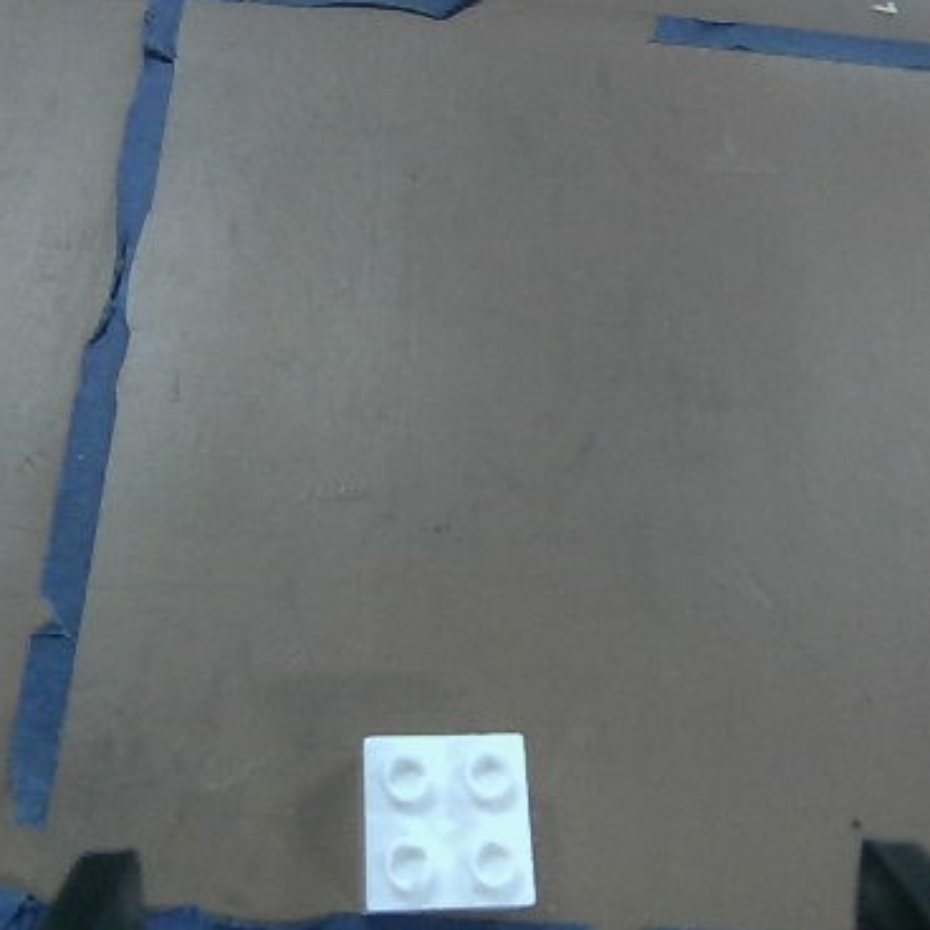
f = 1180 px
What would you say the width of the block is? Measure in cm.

That'd be about 3.1cm.

